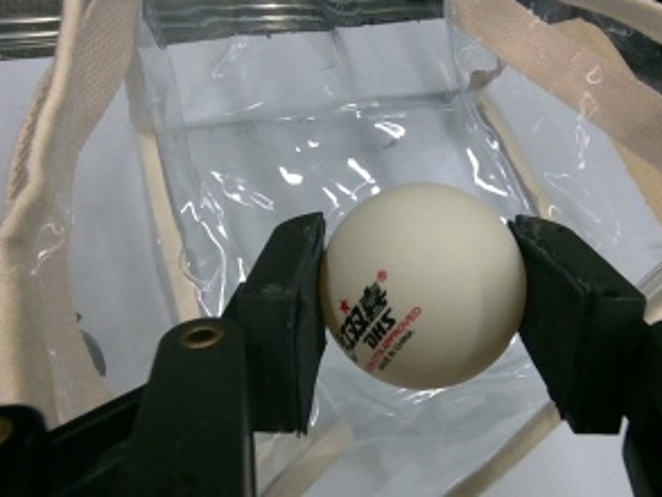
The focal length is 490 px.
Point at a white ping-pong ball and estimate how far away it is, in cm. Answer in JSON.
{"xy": [423, 272], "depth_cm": 7.6}
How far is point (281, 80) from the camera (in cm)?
34.3
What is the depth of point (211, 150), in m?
0.311
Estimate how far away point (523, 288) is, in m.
0.085
